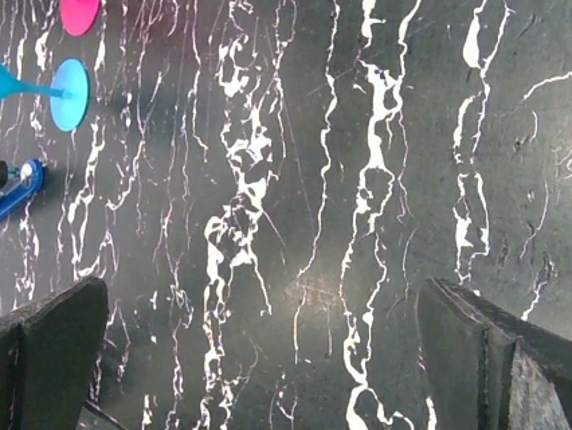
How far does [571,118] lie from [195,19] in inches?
11.59

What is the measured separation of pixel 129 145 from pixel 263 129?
16.5 centimetres

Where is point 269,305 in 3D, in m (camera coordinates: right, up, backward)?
(-0.012, -0.064, -0.375)

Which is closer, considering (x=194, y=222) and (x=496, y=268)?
(x=496, y=268)

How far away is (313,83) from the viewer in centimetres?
35.1

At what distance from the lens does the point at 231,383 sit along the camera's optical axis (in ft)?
1.31

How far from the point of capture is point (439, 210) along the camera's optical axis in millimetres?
294

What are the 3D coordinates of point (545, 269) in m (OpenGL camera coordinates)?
(0.129, -0.027, -0.258)

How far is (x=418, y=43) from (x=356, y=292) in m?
0.15

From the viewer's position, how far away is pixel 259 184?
38.1 centimetres

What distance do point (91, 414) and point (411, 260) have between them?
0.39 meters

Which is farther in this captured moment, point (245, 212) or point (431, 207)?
point (245, 212)

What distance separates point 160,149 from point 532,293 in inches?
12.44

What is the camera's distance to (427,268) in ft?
0.98

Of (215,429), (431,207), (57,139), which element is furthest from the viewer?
(57,139)

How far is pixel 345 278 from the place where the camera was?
0.33 meters

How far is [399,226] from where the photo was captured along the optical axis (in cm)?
31.0

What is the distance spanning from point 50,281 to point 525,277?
0.50 metres

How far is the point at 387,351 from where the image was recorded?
31.4cm

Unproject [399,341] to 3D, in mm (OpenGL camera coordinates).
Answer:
(67, -75, -309)

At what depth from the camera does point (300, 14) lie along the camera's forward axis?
1.177 ft

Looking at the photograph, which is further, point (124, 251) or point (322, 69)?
point (124, 251)

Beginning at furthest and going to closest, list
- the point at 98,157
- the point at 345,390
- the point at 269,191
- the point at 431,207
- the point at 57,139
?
the point at 57,139, the point at 98,157, the point at 269,191, the point at 345,390, the point at 431,207
